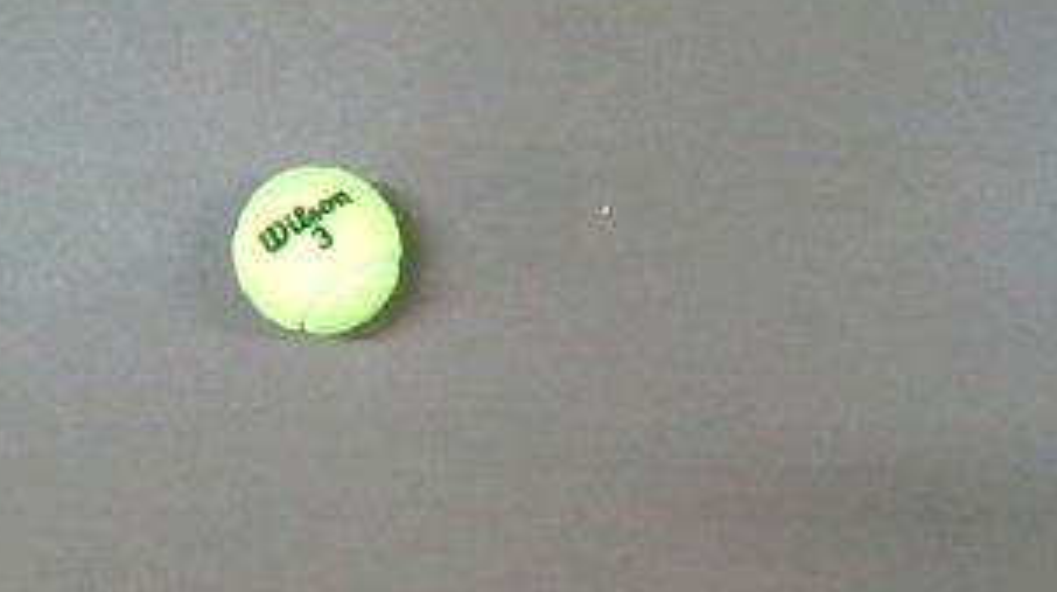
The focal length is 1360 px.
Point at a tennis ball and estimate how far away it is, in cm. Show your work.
Location: (320, 239)
Edge pixels: (301, 332), (334, 170)
Size in the image = sqrt((334 - 301)^2 + (332 - 170)^2) = 165 px
Actual size ≈ 6.6 cm
Depth = focal length * actual size / size in the image = 1360 * 6.6 / 165 = 54.4 cm
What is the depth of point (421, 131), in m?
0.587
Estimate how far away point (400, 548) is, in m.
0.613
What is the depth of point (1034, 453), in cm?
59.7
